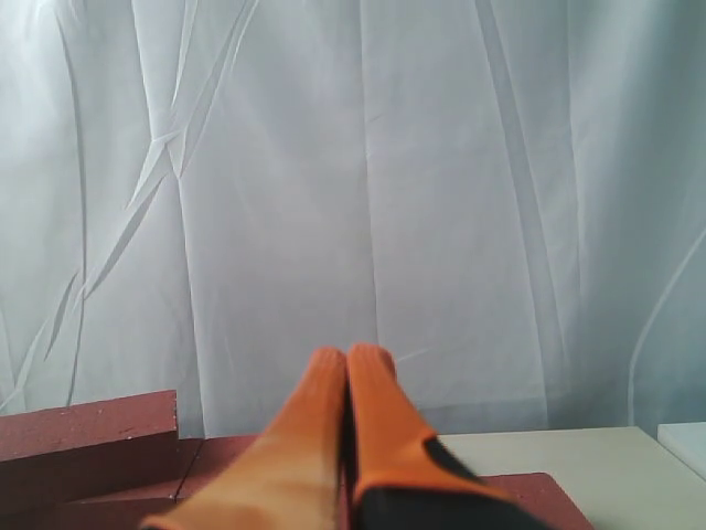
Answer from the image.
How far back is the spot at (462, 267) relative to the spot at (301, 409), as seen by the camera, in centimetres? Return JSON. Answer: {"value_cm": 63.2}
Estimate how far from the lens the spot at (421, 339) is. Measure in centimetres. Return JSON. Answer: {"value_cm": 73.5}
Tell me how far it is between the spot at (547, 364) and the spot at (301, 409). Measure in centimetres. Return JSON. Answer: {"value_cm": 71.4}
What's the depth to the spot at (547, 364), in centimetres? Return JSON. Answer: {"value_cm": 73.3}
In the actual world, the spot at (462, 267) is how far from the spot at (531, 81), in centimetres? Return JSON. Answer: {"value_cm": 24.9}
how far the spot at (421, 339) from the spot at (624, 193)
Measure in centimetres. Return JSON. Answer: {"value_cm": 32.1}
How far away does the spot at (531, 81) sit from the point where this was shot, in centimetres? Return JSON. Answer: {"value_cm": 67.8}
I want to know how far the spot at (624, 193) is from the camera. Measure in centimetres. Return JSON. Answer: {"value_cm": 69.9}
